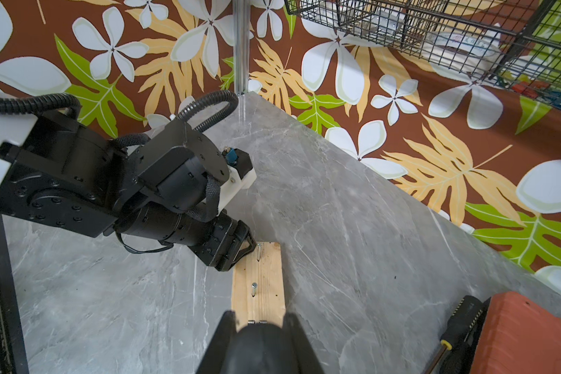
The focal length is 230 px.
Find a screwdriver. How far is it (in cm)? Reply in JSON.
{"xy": [466, 314], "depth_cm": 35.0}
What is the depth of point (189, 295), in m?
0.372
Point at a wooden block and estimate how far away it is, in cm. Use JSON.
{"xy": [259, 268], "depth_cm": 36.4}
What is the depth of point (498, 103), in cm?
37.9
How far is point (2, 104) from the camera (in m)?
0.157
